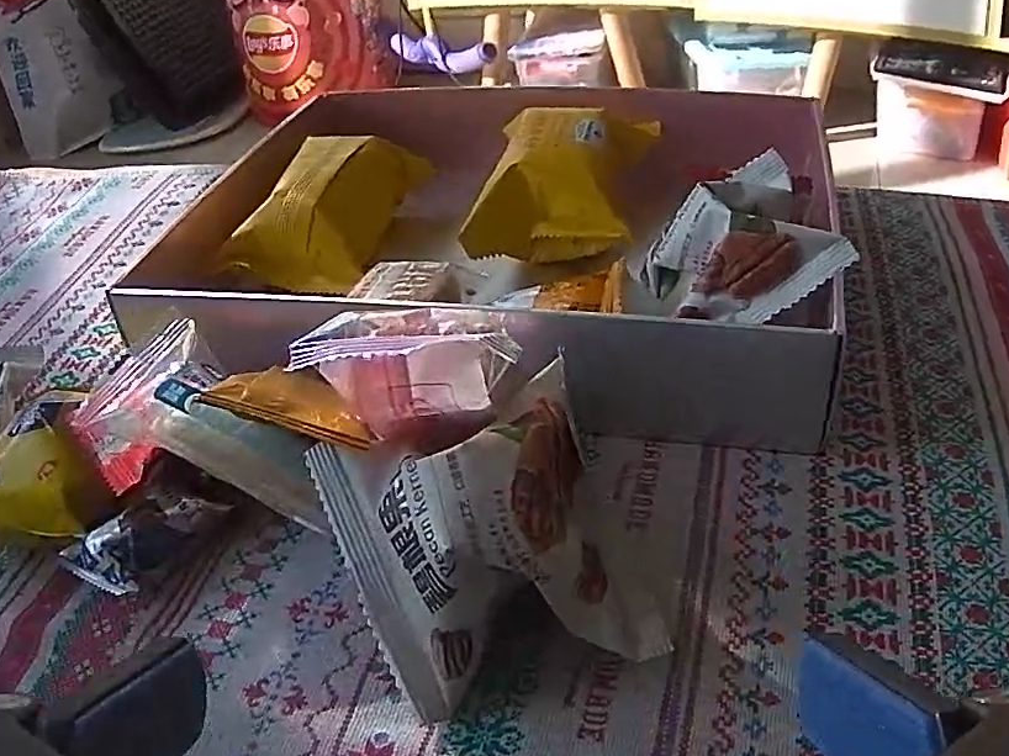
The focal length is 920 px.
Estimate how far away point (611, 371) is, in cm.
27.1
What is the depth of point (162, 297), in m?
0.300
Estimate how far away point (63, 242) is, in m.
0.442
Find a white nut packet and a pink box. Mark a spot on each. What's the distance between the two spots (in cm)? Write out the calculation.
White nut packet: at (436, 535), depth: about 19.8 cm
Pink box: at (669, 379), depth: about 26.7 cm
Difference across the image: about 7.4 cm
Depth difference = 26.7 - 19.8 = 6.9 cm
Distance = sqrt(difference across the image^2 + depth difference^2) = sqrt(7.4^2 + 6.9^2) = 10.1 cm
